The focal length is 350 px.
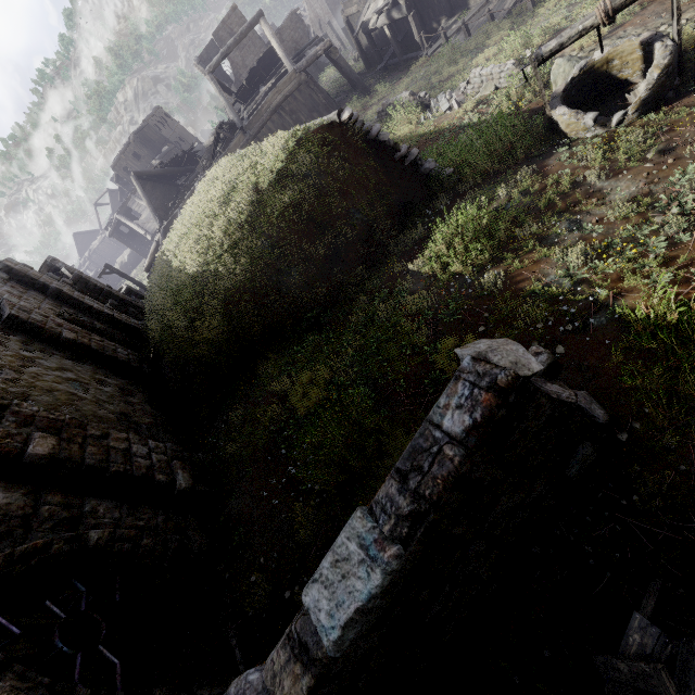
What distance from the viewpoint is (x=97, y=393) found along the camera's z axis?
24.6 feet

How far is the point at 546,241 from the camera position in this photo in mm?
5875

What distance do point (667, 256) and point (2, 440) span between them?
8760 millimetres

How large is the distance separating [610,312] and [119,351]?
442 inches

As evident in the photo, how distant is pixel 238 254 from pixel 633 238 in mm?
7204

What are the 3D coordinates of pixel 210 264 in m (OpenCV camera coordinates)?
(-3.20, -1.93, 8.09)

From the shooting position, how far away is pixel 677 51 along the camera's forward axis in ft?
20.3

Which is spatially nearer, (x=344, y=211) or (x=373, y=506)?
(x=373, y=506)

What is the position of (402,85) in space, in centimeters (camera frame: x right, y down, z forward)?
(285, -1362, 1805)

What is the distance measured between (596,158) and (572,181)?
57 centimetres

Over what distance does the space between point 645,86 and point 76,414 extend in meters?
11.9

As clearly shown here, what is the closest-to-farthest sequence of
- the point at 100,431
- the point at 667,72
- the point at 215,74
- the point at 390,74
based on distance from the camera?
the point at 100,431 < the point at 667,72 < the point at 390,74 < the point at 215,74

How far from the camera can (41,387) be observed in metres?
6.46

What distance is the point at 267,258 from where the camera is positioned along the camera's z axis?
25.3 ft

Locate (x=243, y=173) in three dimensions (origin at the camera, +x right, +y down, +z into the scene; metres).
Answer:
(-2.62, -4.41, 8.79)

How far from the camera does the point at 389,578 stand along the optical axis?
2121mm

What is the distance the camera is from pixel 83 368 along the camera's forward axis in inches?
323

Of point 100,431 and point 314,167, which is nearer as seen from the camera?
point 100,431

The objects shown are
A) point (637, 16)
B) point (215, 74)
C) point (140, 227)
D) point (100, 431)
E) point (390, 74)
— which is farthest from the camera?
point (215, 74)

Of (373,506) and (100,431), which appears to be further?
(100,431)

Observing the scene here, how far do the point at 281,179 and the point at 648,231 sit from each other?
682 cm

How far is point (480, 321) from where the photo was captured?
219 inches

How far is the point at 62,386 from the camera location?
6934mm
